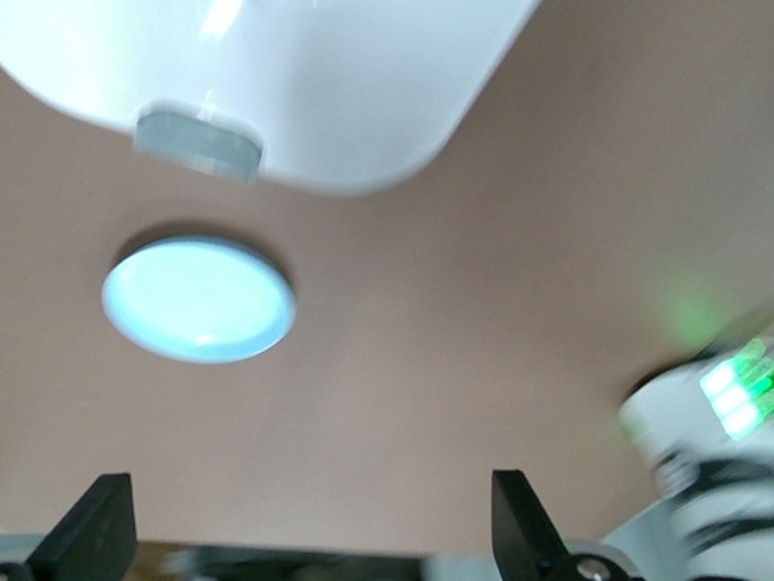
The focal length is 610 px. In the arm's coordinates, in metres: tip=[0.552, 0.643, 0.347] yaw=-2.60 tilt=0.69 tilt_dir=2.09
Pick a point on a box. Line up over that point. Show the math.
Box: pixel (317, 22)
Spot straight below the gripper: (332, 88)
Gap right in the picture: about -0.006 m
Gap up in the picture: about 0.034 m
Picture right, in the arm's axes = (cos(yaw), sin(yaw)) = (cos(-2.60), sin(-2.60)) = (-0.857, -0.516)
Picture up, in the arm's axes = (-sin(yaw), cos(yaw)) = (0.516, -0.857)
Move = gap right * picture right + gap up * picture up = -0.006 * (-0.857, -0.516) + 0.034 * (0.516, -0.857) = (0.023, -0.026) m
Target = tip + move = (0.552, 0.643) + (0.023, -0.026) = (0.575, 0.617) m
Distance to move = sqrt(0.023^2 + (-0.026)^2) = 0.035 m
Lined up before the move (within 0.02 m)? 0.035 >= 0.02, so no
